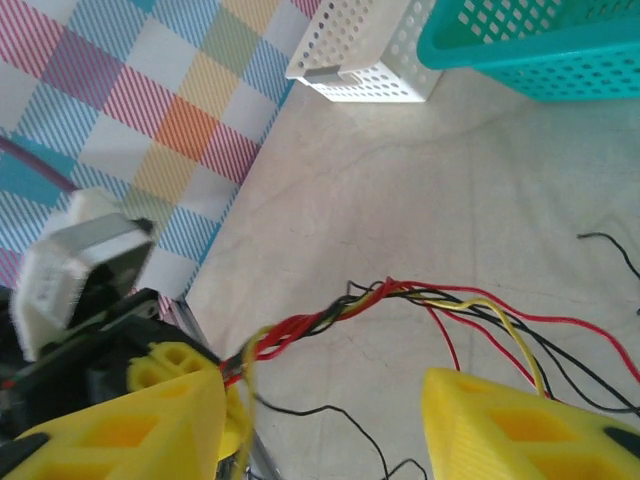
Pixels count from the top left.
- Depth of point [499, 112] from the viewer?
- 13.4 inches
- Depth of point [78, 349] from the viewer?
- 7.3 inches
- Depth of point [370, 152] from the viewer?
- 18.1 inches
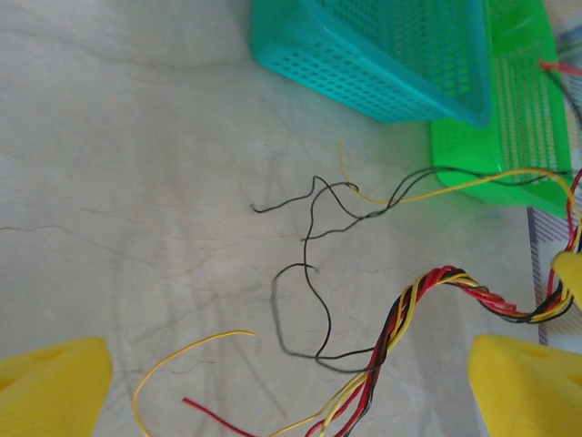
- Depth of point [407, 206] from the viewer?
- 16.9 inches
- Depth of point [174, 371] from the viewer?
- 9.3 inches
- Depth of point [175, 275] from the viewer?
- 9.7 inches
